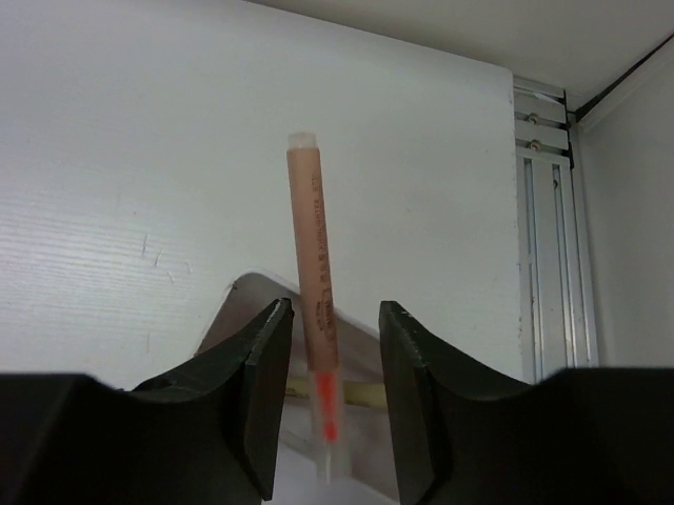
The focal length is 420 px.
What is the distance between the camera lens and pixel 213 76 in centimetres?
31.6

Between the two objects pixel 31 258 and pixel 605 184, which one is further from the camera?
pixel 605 184

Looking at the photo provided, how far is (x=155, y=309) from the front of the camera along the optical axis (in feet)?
0.858

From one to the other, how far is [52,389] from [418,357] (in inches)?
2.80

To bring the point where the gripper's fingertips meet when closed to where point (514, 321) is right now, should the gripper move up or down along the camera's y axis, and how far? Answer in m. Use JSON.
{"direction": "down", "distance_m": 0.033}

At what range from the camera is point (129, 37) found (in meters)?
0.311

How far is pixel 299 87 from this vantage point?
329 millimetres

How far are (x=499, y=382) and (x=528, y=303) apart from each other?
299 millimetres

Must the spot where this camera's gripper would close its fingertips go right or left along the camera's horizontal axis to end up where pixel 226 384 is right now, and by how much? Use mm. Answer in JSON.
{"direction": "left", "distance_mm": 19}

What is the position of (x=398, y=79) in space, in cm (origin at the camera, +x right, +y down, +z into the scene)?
(5.6, -14.6, 35.2)

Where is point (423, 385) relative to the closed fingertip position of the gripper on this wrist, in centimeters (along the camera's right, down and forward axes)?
(1.6, 0.3, -7.6)

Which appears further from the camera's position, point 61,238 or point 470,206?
point 470,206

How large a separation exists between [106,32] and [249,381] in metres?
0.333

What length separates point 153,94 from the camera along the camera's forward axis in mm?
302

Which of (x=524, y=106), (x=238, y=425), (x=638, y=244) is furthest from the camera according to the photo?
(x=524, y=106)

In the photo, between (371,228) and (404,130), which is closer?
(371,228)

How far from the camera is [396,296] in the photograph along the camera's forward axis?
0.976ft

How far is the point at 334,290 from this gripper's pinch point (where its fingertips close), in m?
0.140

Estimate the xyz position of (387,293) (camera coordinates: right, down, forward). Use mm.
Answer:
(38, 30, 297)

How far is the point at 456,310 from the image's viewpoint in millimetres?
304

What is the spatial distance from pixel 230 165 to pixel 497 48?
0.266m

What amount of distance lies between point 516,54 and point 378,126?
16.0 centimetres

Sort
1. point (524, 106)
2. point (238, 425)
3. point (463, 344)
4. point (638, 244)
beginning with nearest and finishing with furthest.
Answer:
point (238, 425), point (463, 344), point (638, 244), point (524, 106)

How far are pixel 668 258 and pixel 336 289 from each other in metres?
0.269

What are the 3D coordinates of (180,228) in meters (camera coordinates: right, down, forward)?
(-0.103, -0.015, 0.279)

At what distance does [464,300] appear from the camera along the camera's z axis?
30.8 centimetres

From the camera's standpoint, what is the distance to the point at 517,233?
0.335 m
